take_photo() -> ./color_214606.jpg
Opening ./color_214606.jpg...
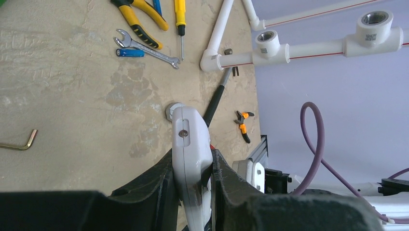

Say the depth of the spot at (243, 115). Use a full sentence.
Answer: From the viewpoint of this photo, the spot at (243, 115) is 640mm away.
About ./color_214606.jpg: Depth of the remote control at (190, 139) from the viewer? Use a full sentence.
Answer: From where the picture was taken, the remote control at (190, 139) is about 110mm away.
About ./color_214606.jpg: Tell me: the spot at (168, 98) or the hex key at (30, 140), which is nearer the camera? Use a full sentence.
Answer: In the depth comparison of the spot at (168, 98) and the hex key at (30, 140), the closer one is the hex key at (30, 140).
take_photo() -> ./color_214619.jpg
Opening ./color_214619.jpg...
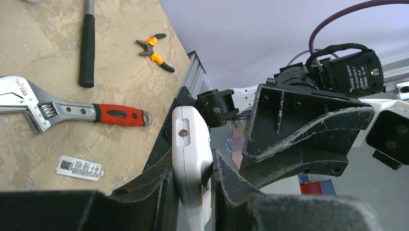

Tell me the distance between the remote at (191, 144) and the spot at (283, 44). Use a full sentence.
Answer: In the real scene, the remote at (191, 144) and the spot at (283, 44) are separated by 688mm, point to point.
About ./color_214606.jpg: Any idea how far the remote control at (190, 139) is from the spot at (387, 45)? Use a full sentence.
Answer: distance from the remote control at (190, 139) to the spot at (387, 45) is roughly 329mm
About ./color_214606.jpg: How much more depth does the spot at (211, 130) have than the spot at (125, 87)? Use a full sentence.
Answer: Relative to the camera, the spot at (211, 130) is deeper than the spot at (125, 87) by 201mm.
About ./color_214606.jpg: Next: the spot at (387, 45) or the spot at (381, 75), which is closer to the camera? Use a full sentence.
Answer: The nearer to the camera, of the spot at (387, 45) and the spot at (381, 75), is the spot at (387, 45).
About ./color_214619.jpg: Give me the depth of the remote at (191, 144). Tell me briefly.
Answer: From the lens, the remote at (191, 144) is about 107mm away.
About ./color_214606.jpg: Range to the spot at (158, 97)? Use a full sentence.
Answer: The distance between the lens and the spot at (158, 97) is 348mm.
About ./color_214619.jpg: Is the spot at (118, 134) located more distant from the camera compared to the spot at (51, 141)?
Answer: yep
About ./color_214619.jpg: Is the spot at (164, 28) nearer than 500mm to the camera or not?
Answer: nope
